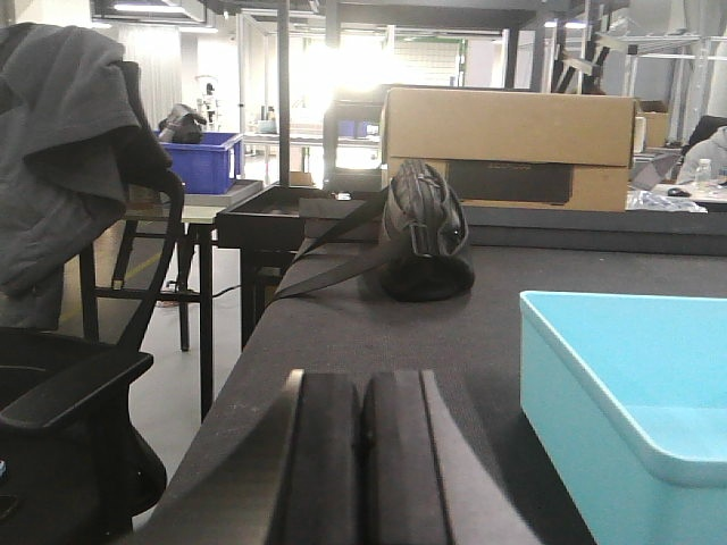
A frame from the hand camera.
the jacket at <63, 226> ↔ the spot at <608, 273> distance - 0.97m
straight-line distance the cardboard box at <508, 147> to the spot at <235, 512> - 1.05m
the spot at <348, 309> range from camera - 0.74m
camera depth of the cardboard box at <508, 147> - 1.05m
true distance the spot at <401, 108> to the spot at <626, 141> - 0.41m
